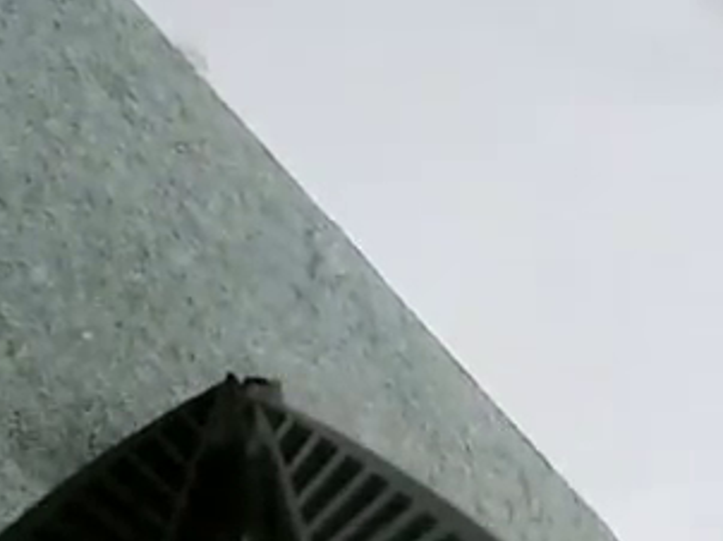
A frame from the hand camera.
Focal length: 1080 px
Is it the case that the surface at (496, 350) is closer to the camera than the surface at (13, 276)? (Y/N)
N
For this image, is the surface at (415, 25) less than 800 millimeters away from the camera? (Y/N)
Y
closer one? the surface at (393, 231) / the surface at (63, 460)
The surface at (63, 460) sits closer.
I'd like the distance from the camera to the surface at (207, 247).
Its depth is about 373 millimeters.
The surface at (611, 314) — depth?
497 millimeters from the camera.
